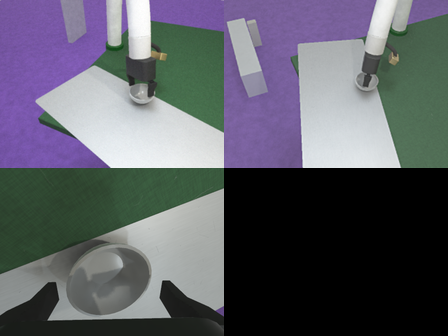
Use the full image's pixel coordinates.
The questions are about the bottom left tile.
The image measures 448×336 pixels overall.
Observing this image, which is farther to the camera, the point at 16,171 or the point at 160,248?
the point at 160,248

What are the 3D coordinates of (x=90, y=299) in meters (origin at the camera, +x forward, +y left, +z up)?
(0.134, 0.025, -0.056)

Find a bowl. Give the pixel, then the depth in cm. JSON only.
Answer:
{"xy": [108, 279], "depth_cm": 14.9}

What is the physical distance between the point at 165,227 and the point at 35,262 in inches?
6.21

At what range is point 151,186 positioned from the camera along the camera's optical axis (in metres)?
0.12

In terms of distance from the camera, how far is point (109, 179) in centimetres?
10.8

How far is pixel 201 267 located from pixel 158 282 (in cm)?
8.8

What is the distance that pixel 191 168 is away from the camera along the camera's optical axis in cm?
12.6

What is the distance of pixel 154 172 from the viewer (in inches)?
4.60

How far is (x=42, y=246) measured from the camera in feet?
0.38

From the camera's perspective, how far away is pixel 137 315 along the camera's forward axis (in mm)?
207

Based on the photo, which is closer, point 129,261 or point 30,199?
point 30,199

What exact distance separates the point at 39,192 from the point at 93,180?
0.155 ft

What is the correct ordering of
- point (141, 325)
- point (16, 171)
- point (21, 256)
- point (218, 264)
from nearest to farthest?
point (141, 325) → point (16, 171) → point (21, 256) → point (218, 264)

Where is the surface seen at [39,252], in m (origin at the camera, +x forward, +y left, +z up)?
(0.116, 0.074, -0.001)

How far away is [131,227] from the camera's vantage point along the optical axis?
133 mm

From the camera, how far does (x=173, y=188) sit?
0.424ft

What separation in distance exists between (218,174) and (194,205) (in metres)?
0.04
